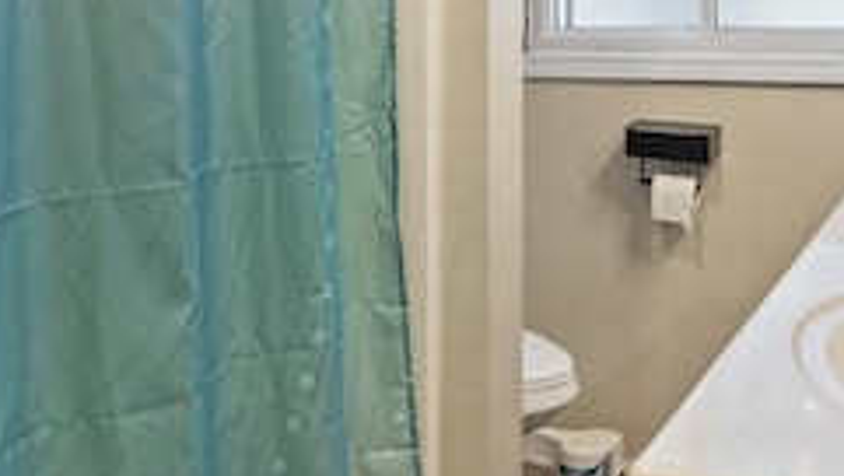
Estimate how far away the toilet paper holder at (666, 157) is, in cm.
233.2
